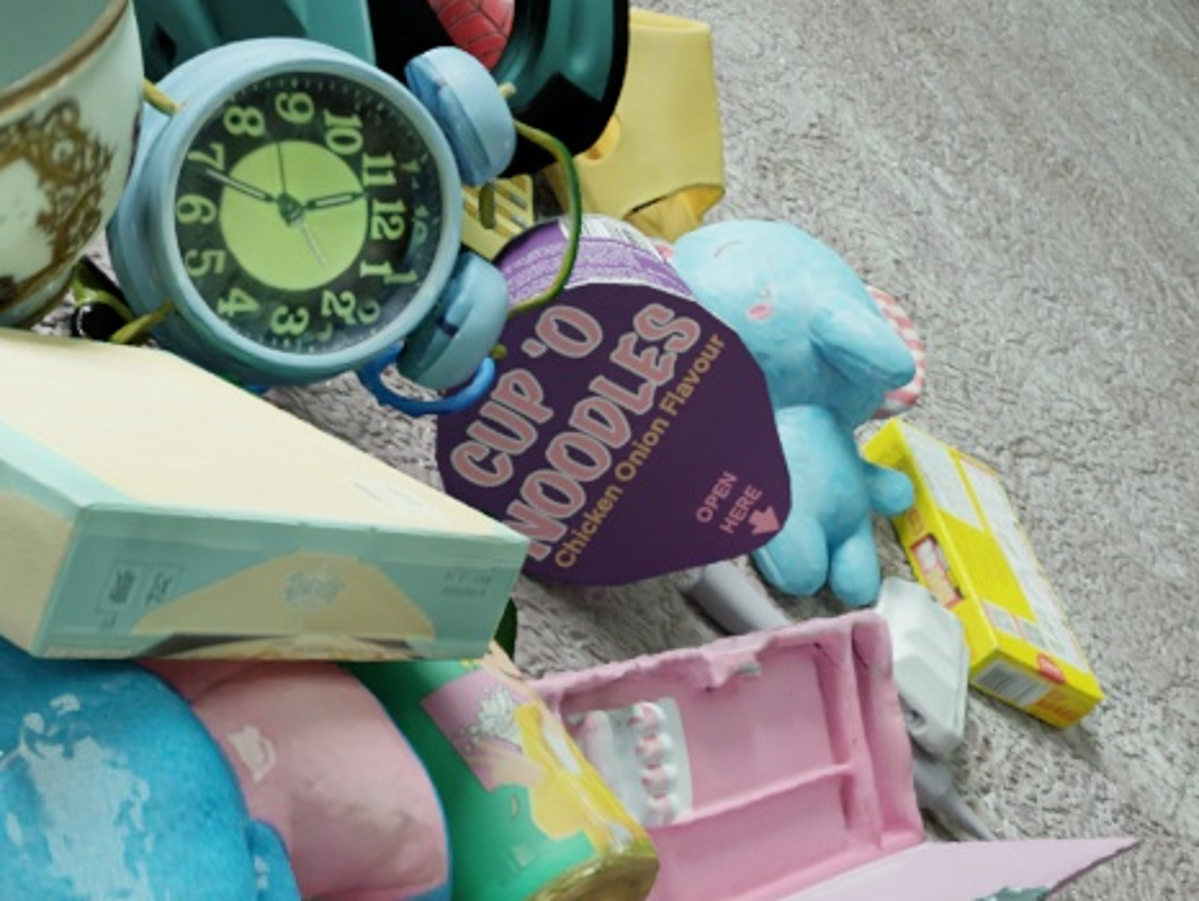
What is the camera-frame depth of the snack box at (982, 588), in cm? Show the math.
Edges: (896, 416), (1053, 726)
Physical span parallel to the image plane: about 16.2 cm
Apparent span = sqrt((1053 - 896)^2 + (726 - 416)^2) = 347 px
Focal length: about 2360 px
Depth = focal length * physical span / apparent span = 2360 * 16.2 / 347 = 110.2 cm
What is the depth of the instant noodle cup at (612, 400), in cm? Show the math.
Edges: (603, 217), (603, 586)
Physical span parallel to the image plane: about 14.1 cm
Apparent span = 586 - 217 = 369 px
Depth = focal length * physical span / apparent span = 2360 * 14.1 / 369 = 90.2 cm
